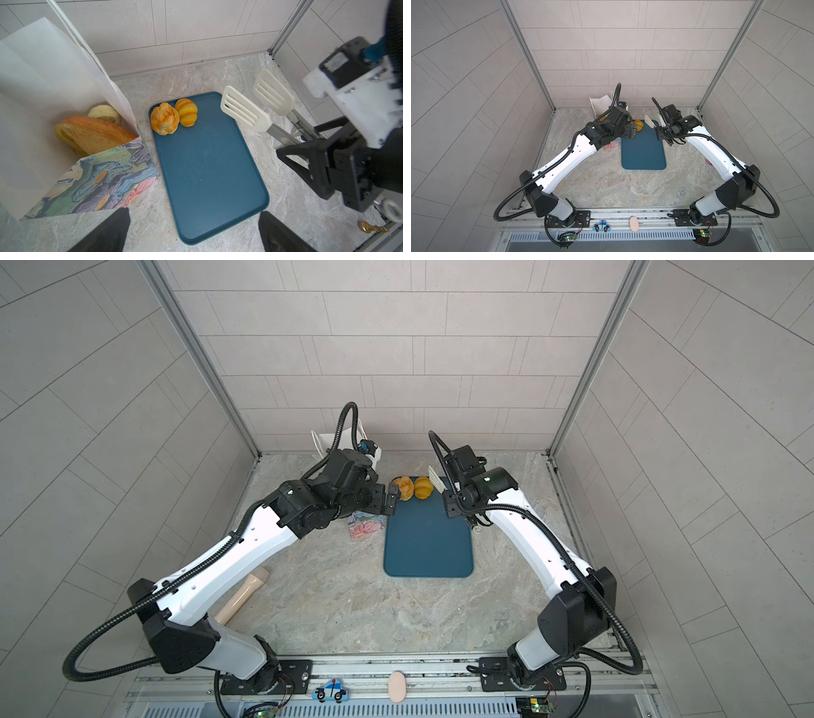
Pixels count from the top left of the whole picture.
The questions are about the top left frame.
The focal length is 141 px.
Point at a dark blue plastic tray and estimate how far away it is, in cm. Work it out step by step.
Pixel: (207, 170)
Endpoints: (164, 182), (246, 145)
Size in the image = √((246 - 164)² + (182 - 145)²) = 90 px
Real size ≈ 27.3 cm
Depth = focal length · real size / size in the image = 141 · 27.3 / 90 = 42.8 cm
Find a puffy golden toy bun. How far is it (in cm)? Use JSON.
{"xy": [164, 119], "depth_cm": 40.1}
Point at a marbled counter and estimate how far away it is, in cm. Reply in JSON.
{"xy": [196, 71], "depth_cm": 55.2}
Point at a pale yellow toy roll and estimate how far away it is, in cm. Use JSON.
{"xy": [104, 112], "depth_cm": 28.9}
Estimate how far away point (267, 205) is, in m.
0.389
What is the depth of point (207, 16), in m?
0.455
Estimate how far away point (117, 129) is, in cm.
26.6
